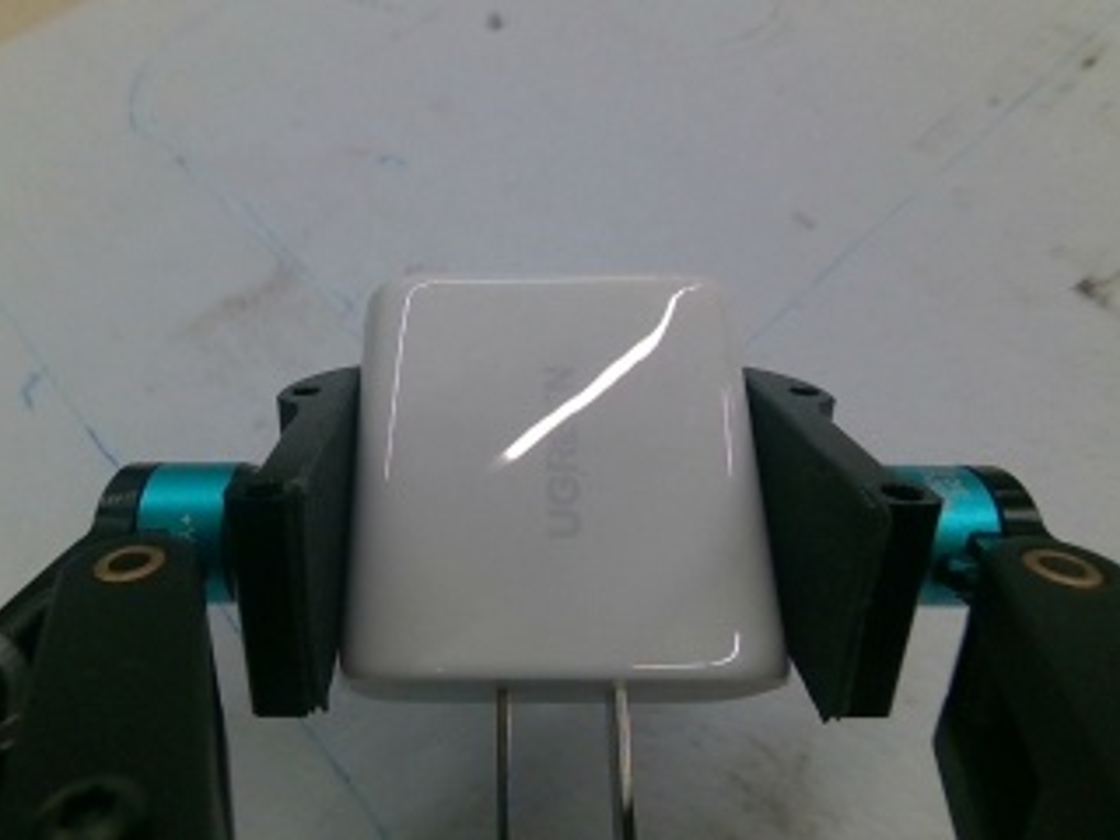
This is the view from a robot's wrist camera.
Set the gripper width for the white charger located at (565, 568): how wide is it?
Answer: 4.7 cm
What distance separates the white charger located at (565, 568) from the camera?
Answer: 8.3 cm
